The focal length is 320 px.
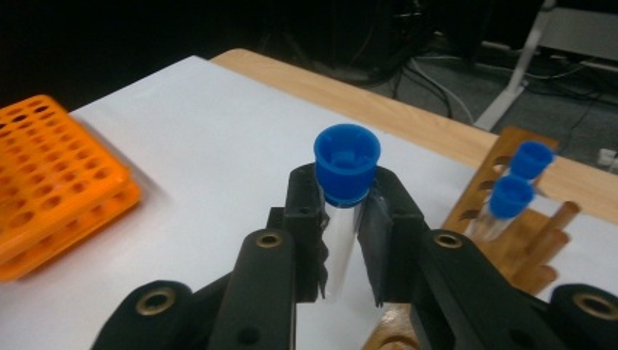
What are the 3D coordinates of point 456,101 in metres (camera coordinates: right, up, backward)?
(0.715, 0.353, -1.519)

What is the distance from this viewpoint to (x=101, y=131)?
424 mm

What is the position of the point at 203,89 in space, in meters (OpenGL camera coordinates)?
(-0.161, 0.130, -0.486)

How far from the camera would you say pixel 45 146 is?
329mm

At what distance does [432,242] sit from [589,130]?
1.693m

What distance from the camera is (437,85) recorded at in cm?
162.6

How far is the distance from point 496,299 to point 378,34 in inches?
64.36

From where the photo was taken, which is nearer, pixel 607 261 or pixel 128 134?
pixel 607 261

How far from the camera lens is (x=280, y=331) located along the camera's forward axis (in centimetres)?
4.3

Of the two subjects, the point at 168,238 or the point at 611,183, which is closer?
the point at 168,238

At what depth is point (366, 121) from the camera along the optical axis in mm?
433

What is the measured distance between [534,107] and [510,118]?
15.9cm

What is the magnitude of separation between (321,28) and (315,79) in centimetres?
110.5

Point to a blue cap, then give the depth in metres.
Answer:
(347, 156), 0.074 metres

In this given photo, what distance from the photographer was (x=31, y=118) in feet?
1.198

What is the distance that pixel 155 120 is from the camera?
17.18 inches

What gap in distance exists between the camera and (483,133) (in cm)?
39.8

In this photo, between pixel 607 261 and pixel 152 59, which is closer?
pixel 607 261
